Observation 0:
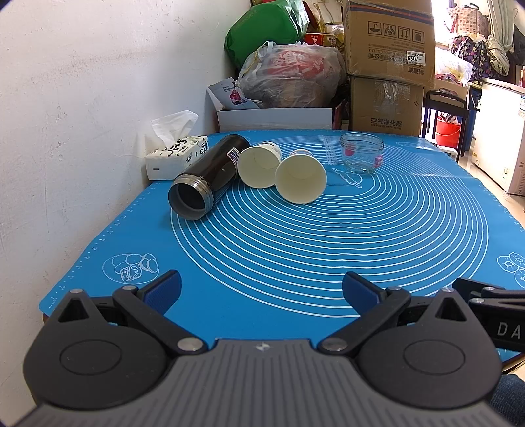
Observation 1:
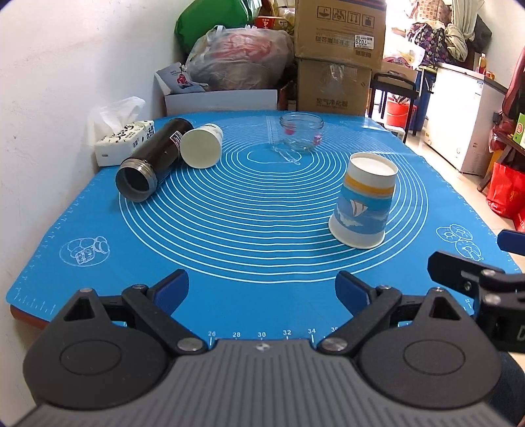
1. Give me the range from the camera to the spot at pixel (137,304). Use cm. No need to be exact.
8 cm
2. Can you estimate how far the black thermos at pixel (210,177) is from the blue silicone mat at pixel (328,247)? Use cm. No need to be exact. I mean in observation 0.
17 cm
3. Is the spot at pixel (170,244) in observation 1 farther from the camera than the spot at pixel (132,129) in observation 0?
no
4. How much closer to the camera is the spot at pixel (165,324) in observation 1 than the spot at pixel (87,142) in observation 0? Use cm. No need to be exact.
22 cm
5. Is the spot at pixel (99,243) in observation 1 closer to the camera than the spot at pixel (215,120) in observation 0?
yes
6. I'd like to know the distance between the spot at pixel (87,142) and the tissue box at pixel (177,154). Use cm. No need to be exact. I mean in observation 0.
17 cm
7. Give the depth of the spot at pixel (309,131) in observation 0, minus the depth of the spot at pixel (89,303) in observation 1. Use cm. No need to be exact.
60 cm
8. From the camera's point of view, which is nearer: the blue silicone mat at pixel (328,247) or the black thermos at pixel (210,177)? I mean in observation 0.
the blue silicone mat
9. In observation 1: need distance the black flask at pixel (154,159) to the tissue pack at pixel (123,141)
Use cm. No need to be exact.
15 cm
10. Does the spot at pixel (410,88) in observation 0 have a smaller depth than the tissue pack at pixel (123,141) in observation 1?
no
